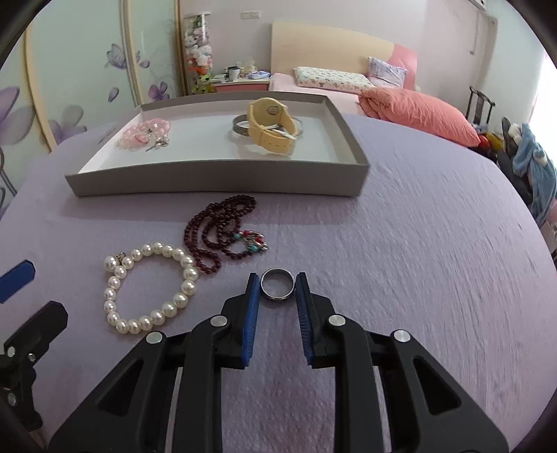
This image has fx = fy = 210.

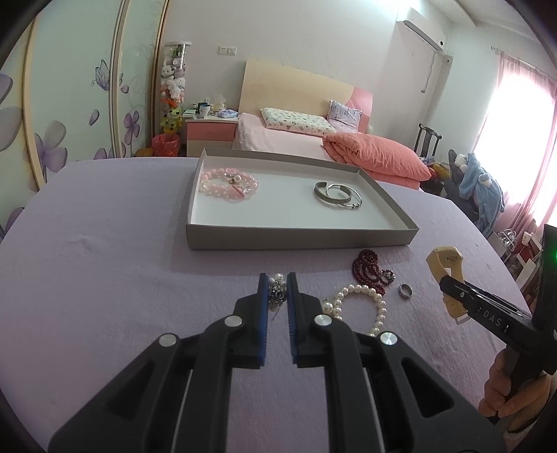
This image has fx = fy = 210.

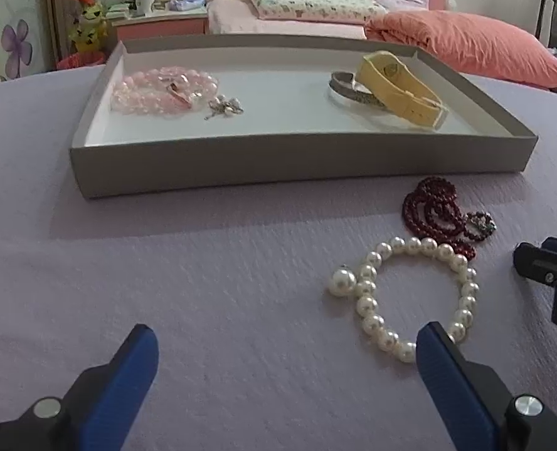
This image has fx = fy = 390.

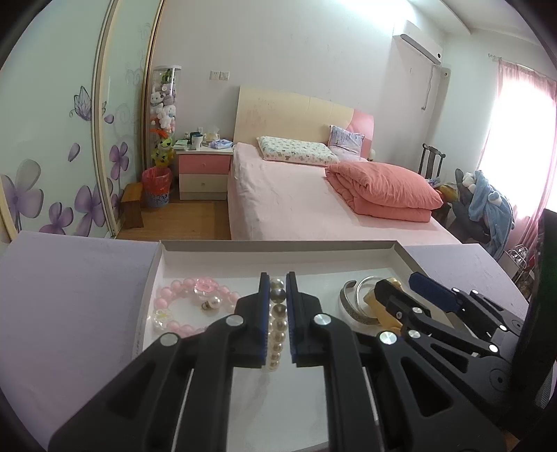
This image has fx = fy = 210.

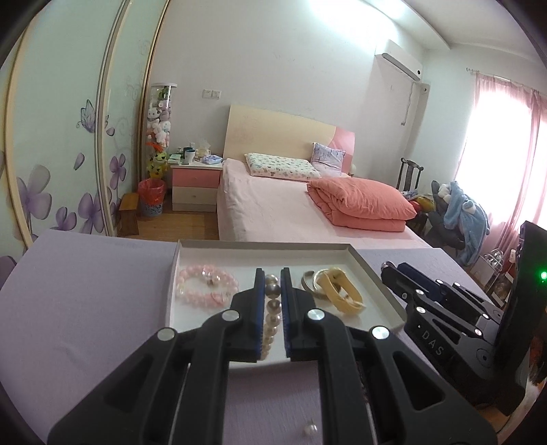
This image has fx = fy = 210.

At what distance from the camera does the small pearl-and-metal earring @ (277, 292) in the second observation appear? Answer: approx. 119 mm
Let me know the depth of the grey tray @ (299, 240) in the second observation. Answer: approx. 233 mm
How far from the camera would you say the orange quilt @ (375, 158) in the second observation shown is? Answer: approx. 1146 mm
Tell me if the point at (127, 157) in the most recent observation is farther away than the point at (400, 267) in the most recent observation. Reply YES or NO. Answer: YES
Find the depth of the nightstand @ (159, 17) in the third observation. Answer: approx. 1569 mm
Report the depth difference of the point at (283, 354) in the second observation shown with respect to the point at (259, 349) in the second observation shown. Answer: approx. 88 mm
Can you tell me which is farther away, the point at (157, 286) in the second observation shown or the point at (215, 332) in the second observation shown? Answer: the point at (157, 286) in the second observation shown
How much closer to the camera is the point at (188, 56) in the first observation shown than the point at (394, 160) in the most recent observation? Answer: 1313 mm
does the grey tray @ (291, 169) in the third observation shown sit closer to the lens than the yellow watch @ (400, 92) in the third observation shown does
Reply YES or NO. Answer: YES
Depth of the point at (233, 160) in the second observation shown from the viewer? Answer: approx. 360 mm
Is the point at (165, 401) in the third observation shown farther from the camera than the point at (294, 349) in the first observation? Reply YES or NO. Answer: YES
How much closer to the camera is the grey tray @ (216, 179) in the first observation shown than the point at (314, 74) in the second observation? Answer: 1571 mm
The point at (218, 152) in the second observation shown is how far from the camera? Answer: approx. 348 mm
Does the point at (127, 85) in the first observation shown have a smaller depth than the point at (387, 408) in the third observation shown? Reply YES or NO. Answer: NO
